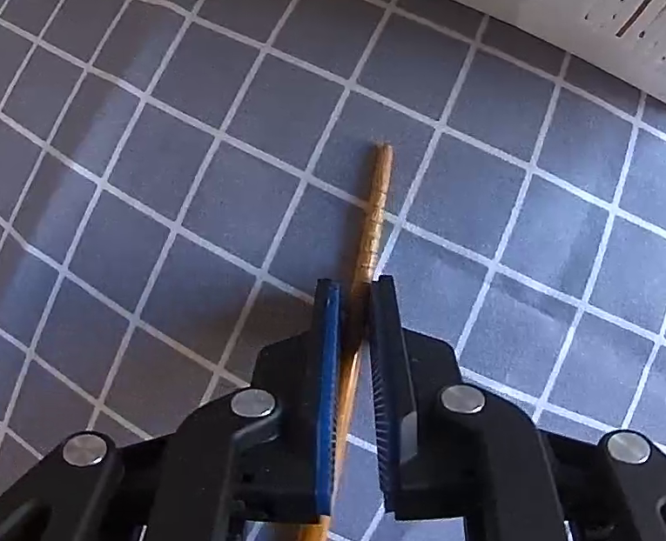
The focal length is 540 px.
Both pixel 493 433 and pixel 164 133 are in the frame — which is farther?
pixel 164 133

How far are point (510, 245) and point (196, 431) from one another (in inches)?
3.53

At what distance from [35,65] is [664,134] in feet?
0.64

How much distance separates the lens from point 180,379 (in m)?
0.14

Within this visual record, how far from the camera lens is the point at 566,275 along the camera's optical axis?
0.13m

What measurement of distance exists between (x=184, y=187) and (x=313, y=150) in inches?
1.42

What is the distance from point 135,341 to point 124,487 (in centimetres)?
6.7

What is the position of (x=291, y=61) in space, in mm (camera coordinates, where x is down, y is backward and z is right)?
(-57, -139, -12)

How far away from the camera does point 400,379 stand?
0.304ft

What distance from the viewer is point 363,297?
0.429ft

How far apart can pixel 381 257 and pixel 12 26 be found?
0.15 m

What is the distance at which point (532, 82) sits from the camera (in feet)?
0.44

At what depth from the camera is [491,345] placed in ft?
0.43

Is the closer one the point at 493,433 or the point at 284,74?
the point at 493,433

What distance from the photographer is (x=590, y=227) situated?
13.0 centimetres

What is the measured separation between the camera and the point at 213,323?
136 mm

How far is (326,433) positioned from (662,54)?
0.379 feet

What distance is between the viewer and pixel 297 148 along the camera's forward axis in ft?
0.45

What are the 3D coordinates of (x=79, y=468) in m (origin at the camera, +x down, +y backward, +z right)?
(0.031, -0.070, -0.037)

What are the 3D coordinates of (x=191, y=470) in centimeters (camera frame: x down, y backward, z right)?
(2.9, -7.2, -2.0)

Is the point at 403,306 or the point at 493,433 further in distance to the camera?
the point at 403,306
